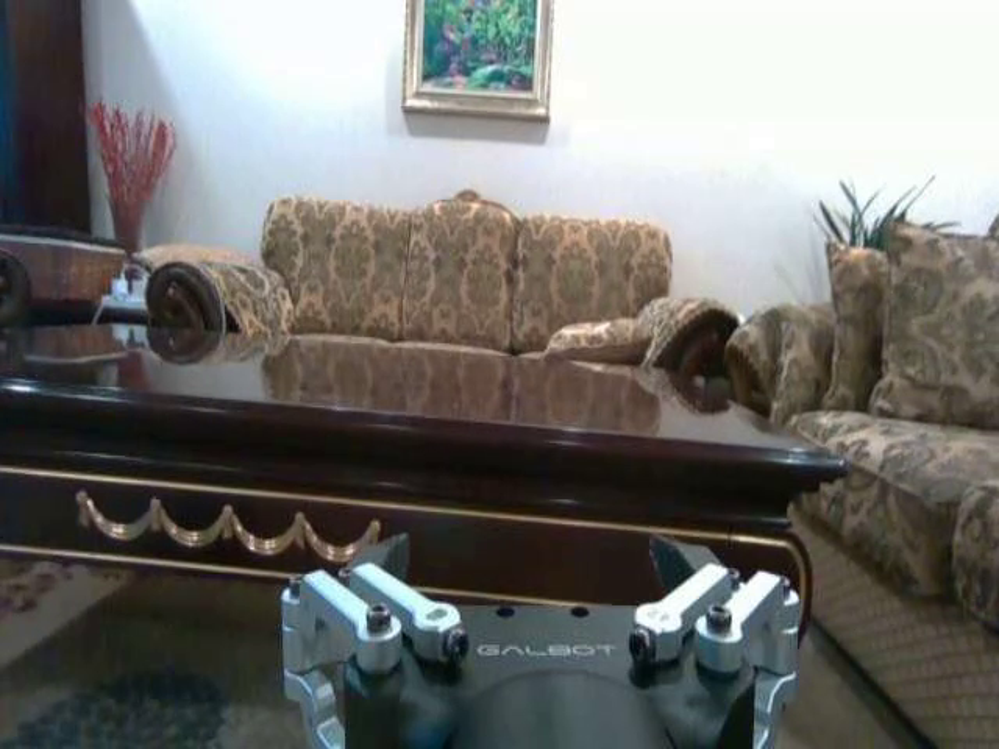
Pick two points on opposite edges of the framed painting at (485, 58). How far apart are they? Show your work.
Actual size ≈ 76.3 cm
Opposite edges: (405, 56), (550, 61)
Apparent size = √((550 − 405)² + (61 − 56)²) = 145 px
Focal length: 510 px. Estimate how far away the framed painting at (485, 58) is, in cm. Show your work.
Depth = focal length × actual size ÷ apparent size = 510 × 76.3 ÷ 145 = 268.4 cm
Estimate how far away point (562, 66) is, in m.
2.665
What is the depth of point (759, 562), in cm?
73.2
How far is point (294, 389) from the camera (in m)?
0.819
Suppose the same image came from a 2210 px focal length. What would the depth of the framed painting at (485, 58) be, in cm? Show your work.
Depth = focal length × actual size ÷ apparent size = 2210 × 76.3 ÷ 145 = 1162.9 cm
